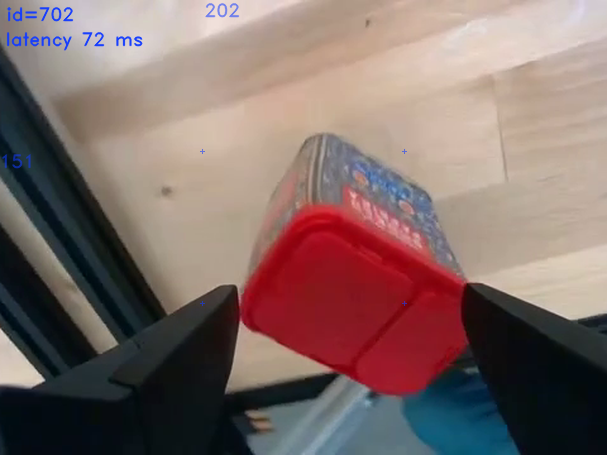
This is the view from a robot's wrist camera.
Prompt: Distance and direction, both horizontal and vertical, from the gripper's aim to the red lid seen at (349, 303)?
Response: 0.2 cm to the right, 0.4 cm down

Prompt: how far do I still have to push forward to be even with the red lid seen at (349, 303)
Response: 0.6 cm

